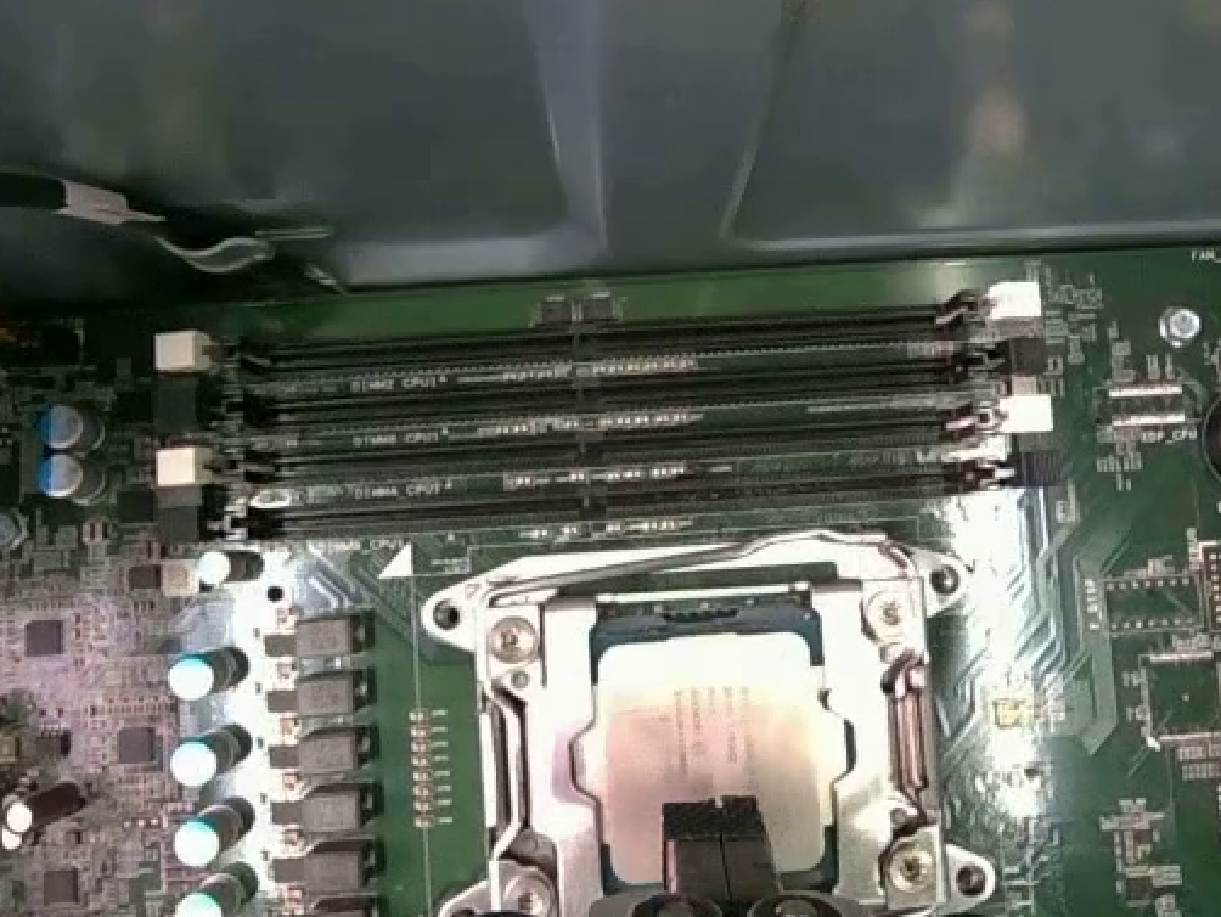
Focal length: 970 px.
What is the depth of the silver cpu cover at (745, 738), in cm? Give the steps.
True size ≈ 8.2 cm
Endpoints: (483, 753), (932, 728)
Size in pixels = √((932 − 483)² + (753 − 728)²) = 450 px
Distance = focal length × true size / size in pixels = 970 × 8.2 / 450 = 17.7 cm
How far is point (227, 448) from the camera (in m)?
0.171
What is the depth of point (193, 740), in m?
0.169
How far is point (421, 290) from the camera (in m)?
0.185
